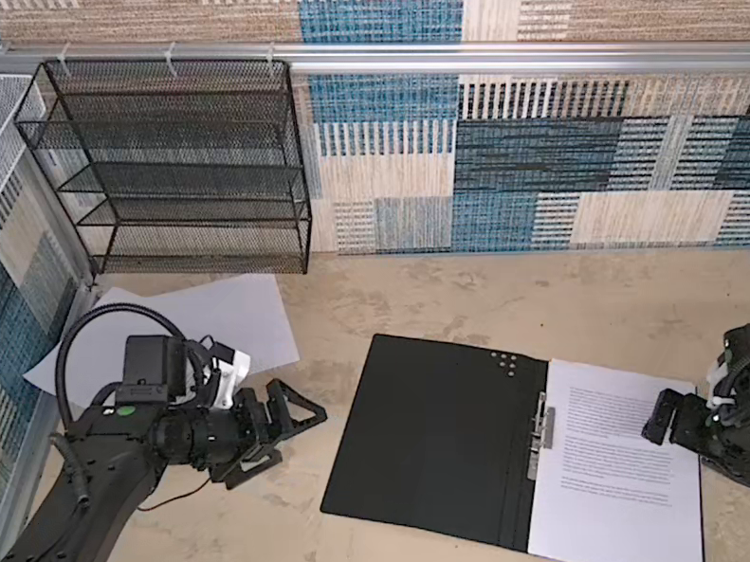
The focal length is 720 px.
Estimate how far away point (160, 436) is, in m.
0.628
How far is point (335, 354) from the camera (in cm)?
111.0
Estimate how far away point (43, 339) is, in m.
1.137
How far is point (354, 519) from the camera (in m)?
0.919
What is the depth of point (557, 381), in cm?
107.4
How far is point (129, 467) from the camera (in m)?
0.574
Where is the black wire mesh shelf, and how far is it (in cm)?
(158, 177), 113.8 cm
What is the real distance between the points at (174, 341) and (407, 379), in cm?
43.9
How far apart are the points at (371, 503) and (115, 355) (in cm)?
37.8
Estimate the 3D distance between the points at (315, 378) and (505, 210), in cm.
43.0
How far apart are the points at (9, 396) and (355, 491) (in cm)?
52.6
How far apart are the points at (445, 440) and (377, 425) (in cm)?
9.8
